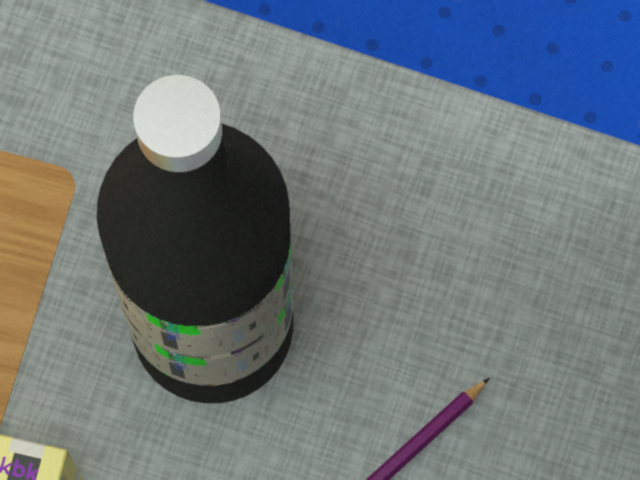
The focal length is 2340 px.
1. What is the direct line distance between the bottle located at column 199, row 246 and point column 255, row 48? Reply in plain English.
~0.272 m
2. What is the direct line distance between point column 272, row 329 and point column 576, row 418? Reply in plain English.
~0.166 m
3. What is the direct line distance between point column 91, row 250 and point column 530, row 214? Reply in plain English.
~0.209 m
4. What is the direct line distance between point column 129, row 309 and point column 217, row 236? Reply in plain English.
~0.104 m
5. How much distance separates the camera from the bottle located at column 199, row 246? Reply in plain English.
It's roughly 0.879 m from the lens.
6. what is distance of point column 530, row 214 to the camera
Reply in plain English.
Looks like 1.111 m.
